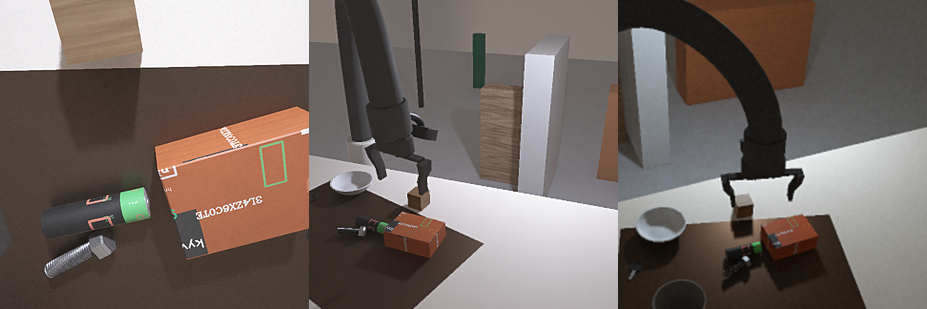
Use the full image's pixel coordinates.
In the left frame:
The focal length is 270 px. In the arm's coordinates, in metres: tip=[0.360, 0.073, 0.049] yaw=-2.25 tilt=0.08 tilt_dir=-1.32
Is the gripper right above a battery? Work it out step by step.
Battery: pixel (95, 214)
Going straight down, the gripper lands at: (150, 132)
Gap right in the image ≈ -0.037 m
Gap up in the image ≈ -0.048 m
Image right, in the arm's axes = (cos(yaw), sin(yaw)) = (cos(-2.25), sin(-2.25)) = (-0.628, -0.778)
Image up, in the arm's axes = (-sin(yaw), cos(yaw)) = (0.778, -0.628)
Move = gap right × image right + gap up × image up = -0.037 × (-0.628, -0.778) + (-0.048) × (0.778, -0.628) = (-0.014, 0.059) m
Goal = tip + move = (0.360, 0.073) + (-0.014, 0.059) = (0.346, 0.132) m
Distance to move = √((-0.014)² + 0.059²) = 0.061 m
Lined up (within 0.02 m)? 0.061 ≥ 0.02, so no
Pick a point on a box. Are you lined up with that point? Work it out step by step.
Box: pixel (246, 180)
Going straight down, the gripper lands at: (150, 132)
Gap right in the image ≈ 0.052 m
Gap up in the image ≈ -0.018 m
Image right, in the arm's axes = (cos(yaw), sin(yaw)) = (cos(-2.25), sin(-2.25)) = (-0.628, -0.778)
Image up, in the arm's axes = (-sin(yaw), cos(yaw)) = (0.778, -0.628)
Move = gap right × image right + gap up × image up = 0.052 × (-0.628, -0.778) + (-0.018) × (0.778, -0.628) = (-0.047, -0.029) m
Goal = tip + move = (0.360, 0.073) + (-0.047, -0.029) = (0.313, 0.044) m
Distance to move = √((-0.047)² + (-0.029)²) = 0.055 m
Lined up (within 0.02 m)? 0.055 ≥ 0.02, so no
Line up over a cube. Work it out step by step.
Cube: pixel (96, 29)
Going straight down, the gripper lands at: (150, 132)
Gap right in the image ≈ -0.024 m
Gap up in the image ≈ 0.059 m
Image right, in the arm's axes = (cos(yaw), sin(yaw)) = (cos(-2.25), sin(-2.25)) = (-0.628, -0.778)
Image up, in the arm's axes = (-sin(yaw), cos(yaw)) = (0.778, -0.628)
Move = gap right × image right + gap up × image up = -0.024 × (-0.628, -0.778) + 0.059 × (0.778, -0.628) = (0.061, -0.018) m
Goal = tip + move = (0.360, 0.073) + (0.061, -0.018) = (0.421, 0.055) m
Distance to move = √(0.061² + (-0.018)²) = 0.064 m
Lined up to begin with (within 0.02 m)? 0.064 ≥ 0.02, so no
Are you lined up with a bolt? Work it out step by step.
Bolt: pixel (83, 252)
Going straight down, the gripper lands at: (150, 132)
Gap right in the image ≈ -0.051 m
Gap up in the image ≈ -0.085 m
Image right, in the arm's axes = (cos(yaw), sin(yaw)) = (cos(-2.25), sin(-2.25)) = (-0.628, -0.778)
Image up, in the arm's axes = (-sin(yaw), cos(yaw)) = (0.778, -0.628)
Move = gap right × image right + gap up × image up = -0.051 × (-0.628, -0.778) + (-0.085) × (0.778, -0.628) = (-0.034, 0.093) m
Goal = tip + move = (0.360, 0.073) + (-0.034, 0.093) = (0.326, 0.166) m
Distance to move = √((-0.034)² + 0.093²) = 0.099 m
Lined up (within 0.02 m)? 0.099 ≥ 0.02, so no
